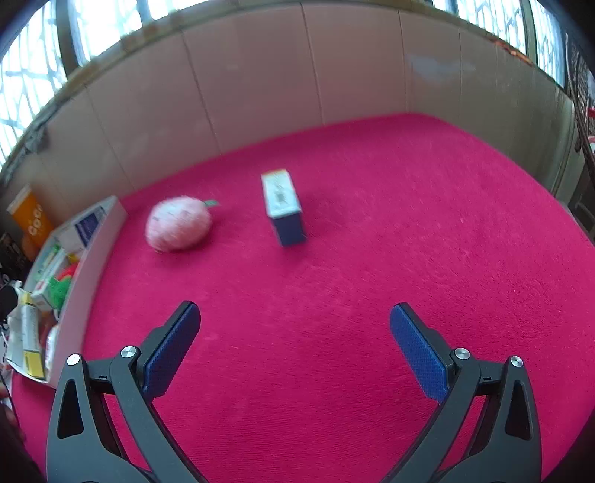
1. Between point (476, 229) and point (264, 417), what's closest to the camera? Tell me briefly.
Looks like point (264, 417).
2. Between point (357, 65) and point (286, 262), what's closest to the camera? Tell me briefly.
Looks like point (286, 262).
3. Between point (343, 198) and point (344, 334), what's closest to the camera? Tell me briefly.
Looks like point (344, 334).
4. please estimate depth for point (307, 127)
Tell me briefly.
38.1 cm or so.
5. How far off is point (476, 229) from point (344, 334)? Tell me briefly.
Somewhere around 16.2 cm.
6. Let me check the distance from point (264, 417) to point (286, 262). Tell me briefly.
Around 12.2 cm, point to point.
